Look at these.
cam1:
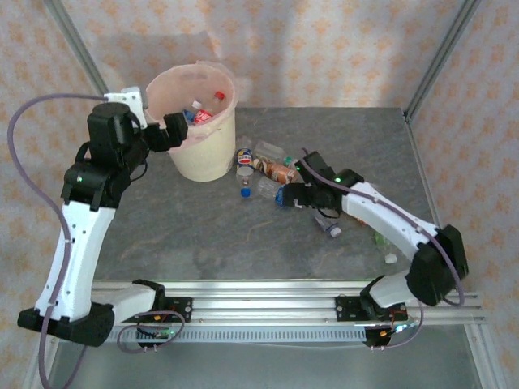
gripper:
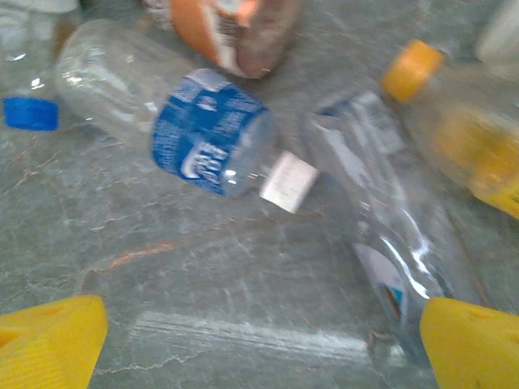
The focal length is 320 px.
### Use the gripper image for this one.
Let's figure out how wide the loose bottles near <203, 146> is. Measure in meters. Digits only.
0.063

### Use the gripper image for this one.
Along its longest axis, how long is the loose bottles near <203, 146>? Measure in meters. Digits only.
0.161

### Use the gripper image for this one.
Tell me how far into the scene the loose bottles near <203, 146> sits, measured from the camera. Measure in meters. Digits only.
0.164

